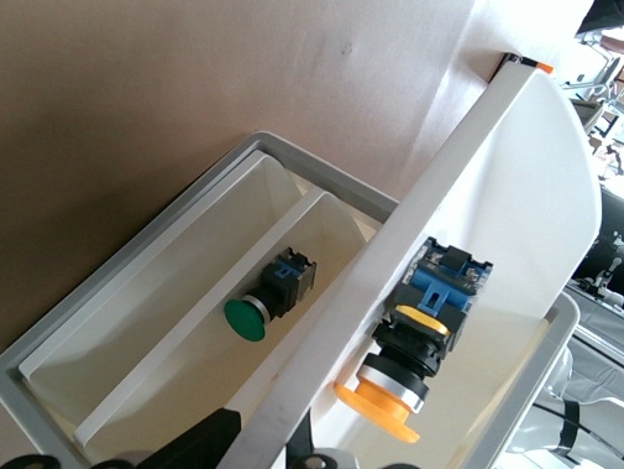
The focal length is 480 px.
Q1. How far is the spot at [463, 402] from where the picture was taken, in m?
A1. Approx. 0.319 m

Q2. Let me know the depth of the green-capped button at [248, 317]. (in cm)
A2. Approx. 35.8 cm

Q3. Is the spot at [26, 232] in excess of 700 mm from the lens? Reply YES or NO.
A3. NO

